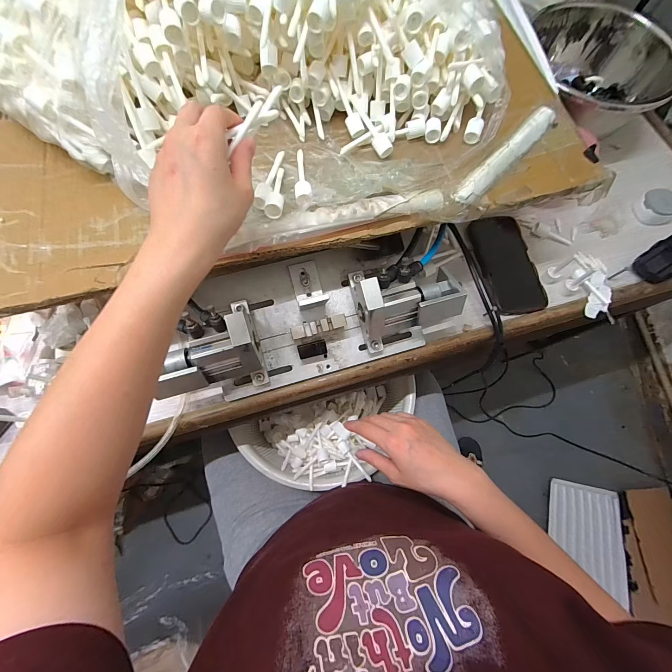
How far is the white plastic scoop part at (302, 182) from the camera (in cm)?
34.7
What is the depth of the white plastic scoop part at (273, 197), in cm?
33.7
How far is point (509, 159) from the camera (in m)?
0.351
